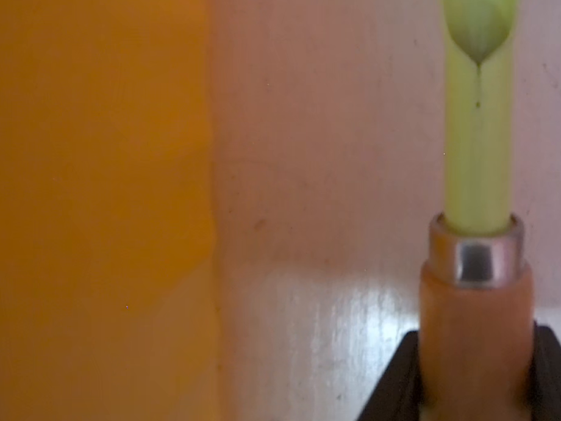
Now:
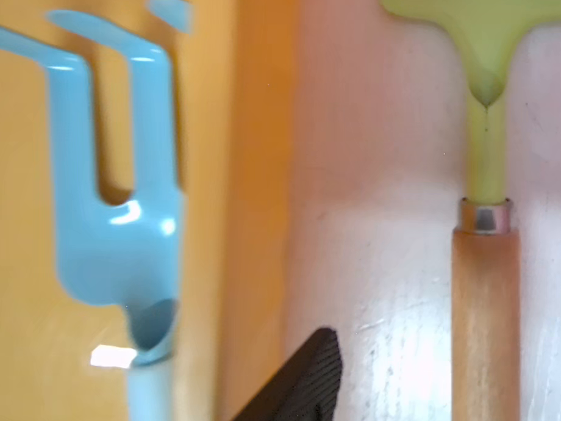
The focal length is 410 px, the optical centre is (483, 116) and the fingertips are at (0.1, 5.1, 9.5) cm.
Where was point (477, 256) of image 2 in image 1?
[459, 327]
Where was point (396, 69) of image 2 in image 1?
[354, 16]
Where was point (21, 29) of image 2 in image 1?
out of view
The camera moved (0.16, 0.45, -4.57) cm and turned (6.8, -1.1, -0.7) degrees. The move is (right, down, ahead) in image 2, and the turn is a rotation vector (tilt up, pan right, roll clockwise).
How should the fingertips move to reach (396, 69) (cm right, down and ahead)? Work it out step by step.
In image 1: (354, 16)
Lens distortion: small
Corrected for the turn = (354, 16) rotated by (-6.8, 1.1, 0.7) degrees = (366, 65)
Disparity in x = 366 - 396 = -30 px
Pixels from centre = 366 - 483 = -117 px
Depth = (focal length · move right - pixels from centre · move ahead) / disparity = (410 · 0.16 - (-117) · (-4.57)) / (-30) = (65.6 - 534.69) / (-30) = -469.09 / (-30) = 15.6 cm
Right of the camera = (x - centre x) · depth / focal length = (396 - 483) · 15.6 / 410 = -3.3 cm
Down from the camera = (y - centre y) · depth / focal length = (69 - 116) · 15.6 / 410 = -1.8 cm
From the fingertips = (right, down, depth) - fingertips = (-3.3, -1.8, 15.6) - (0.1, 5.1, 9.5) = (-3.4, -6.9, 6.1) cm
Between the fingers? no
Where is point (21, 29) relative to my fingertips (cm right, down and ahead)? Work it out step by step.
In image 1: out of view, so can't triangulate
Estimated depth ≈ 13.9 cm
Right of the camera ≈ -15.7 cm
Down from the camera ≈ -2.8 cm
From the fingertips = (right, down, depth) - fingertips = (-15.7, -2.8, 13.9) - (0.1, 5.1, 9.5) = (-15.8, -7.9, 4.4) cm
Between the fingers? no
